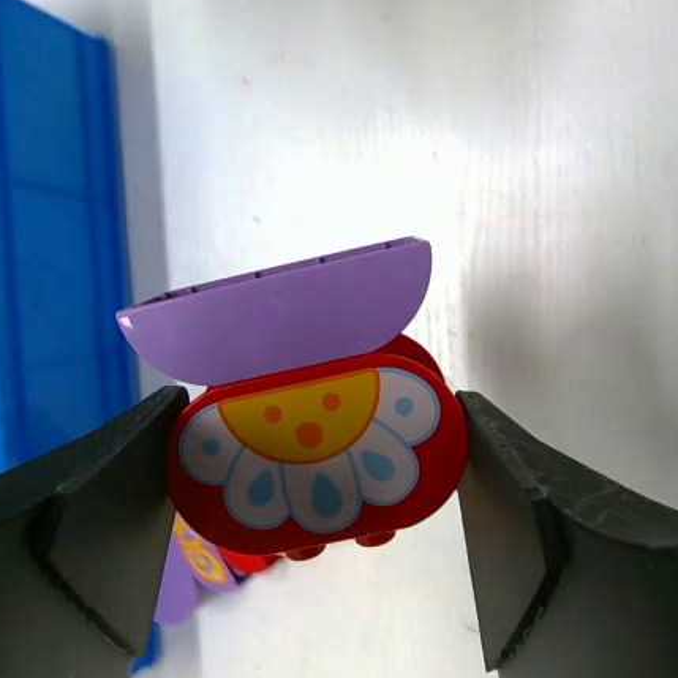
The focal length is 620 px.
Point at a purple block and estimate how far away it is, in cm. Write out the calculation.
Location: (324, 308)
Edges: (136, 352), (427, 285)
Size in the image = √((427 - 136)² + (352 - 285)²) = 299 px
True size ≈ 5.9 cm
Distance = focal length · true size / size in the image = 620 · 5.9 / 299 = 12.2 cm
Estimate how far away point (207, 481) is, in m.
0.127
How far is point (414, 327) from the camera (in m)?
0.266
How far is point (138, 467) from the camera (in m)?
0.112
